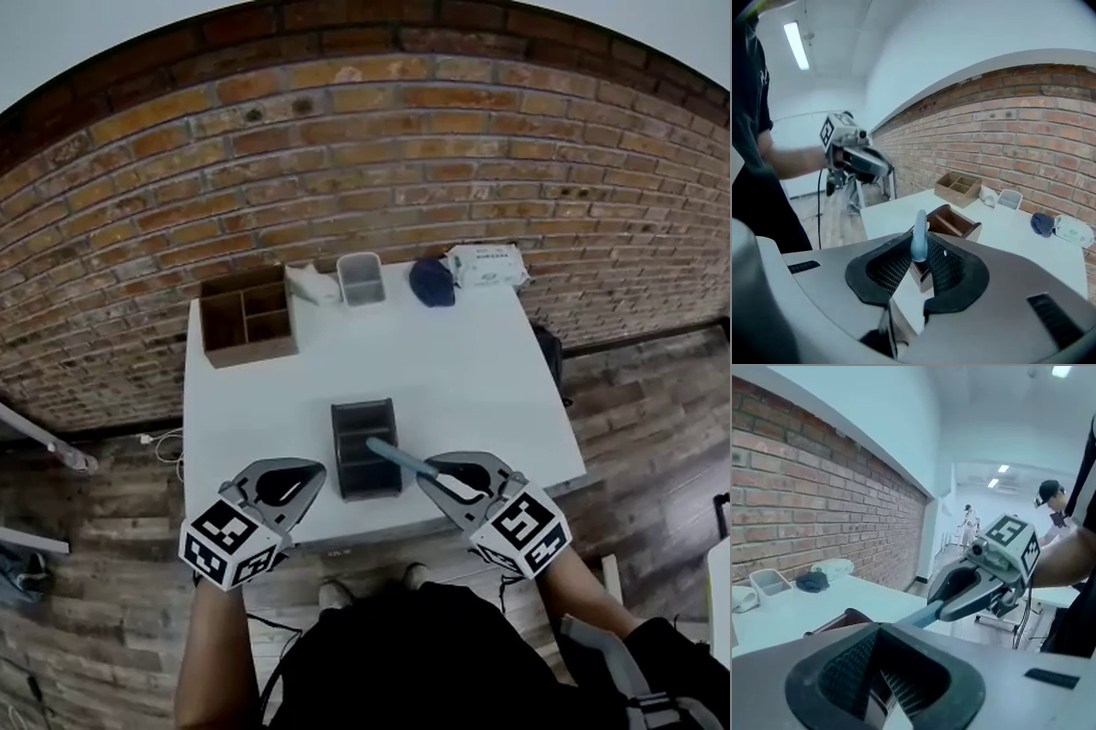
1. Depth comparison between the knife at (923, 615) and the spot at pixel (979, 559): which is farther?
the spot at pixel (979, 559)
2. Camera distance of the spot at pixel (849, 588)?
59.0 cm
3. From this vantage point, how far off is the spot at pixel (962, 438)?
229.3 cm
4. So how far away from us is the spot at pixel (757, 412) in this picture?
26.0 cm
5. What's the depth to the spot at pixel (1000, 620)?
196.7 cm
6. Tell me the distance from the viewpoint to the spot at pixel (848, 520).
81.9 cm
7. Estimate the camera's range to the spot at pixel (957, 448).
233.1 cm
